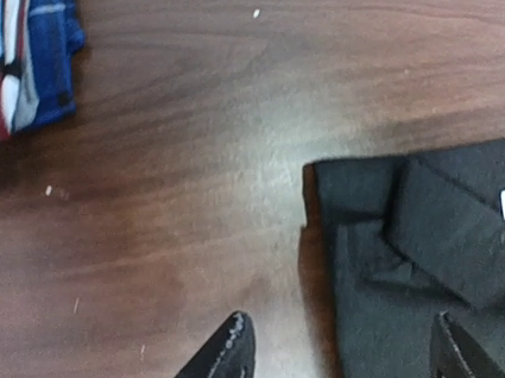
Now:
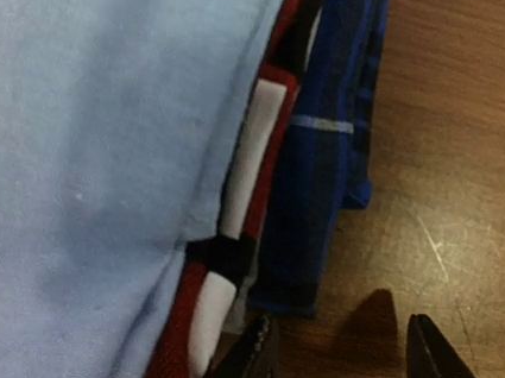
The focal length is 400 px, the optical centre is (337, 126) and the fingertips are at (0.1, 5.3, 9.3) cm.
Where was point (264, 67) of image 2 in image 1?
out of view
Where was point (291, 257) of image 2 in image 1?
[50, 79]
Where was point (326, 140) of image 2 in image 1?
[51, 17]
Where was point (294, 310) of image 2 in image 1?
[62, 111]
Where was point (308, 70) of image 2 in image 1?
out of view
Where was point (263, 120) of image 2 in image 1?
[13, 7]
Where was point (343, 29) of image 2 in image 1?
out of view
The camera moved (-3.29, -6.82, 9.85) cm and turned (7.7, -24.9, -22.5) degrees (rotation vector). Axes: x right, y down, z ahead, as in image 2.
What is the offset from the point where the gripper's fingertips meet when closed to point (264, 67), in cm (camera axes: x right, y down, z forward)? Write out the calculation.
Same point in image 1: out of view, so can't triangulate
Estimated depth ≈ 8.8 cm
Right of the camera = (x − centre x) × depth ÷ focal length = (264 − 337) × 8.8 ÷ 400 = -1.6 cm
Down from the camera = (y − centre y) × depth ÷ focal length = (67 − 126) × 8.8 ÷ 400 = -1.3 cm
Offset = (right, down, depth) − fingertips = (-1.6, -1.3, 8.8) − (0.1, 5.3, 9.3) = (-1.7, -6.6, -0.5) cm
Would closing now pinch that exact spot? no
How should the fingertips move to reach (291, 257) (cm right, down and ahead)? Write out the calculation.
Same point in image 1: (50, 79)
Lens distortion: too large to triangulate
Estimated depth ≈ 10.1 cm
Right of the camera = (x − centre x) × depth ÷ focal length = (291 − 337) × 10.1 ÷ 400 = -1.2 cm
Down from the camera = (y − centre y) × depth ÷ focal length = (257 − 126) × 10.1 ÷ 400 = 3.3 cm
Offset = (right, down, depth) − fingertips = (-1.2, 3.3, 10.1) − (0.1, 5.3, 9.3) = (-1.3, -2.0, 0.8) cm
Would closing now pinch that exact spot? maybe
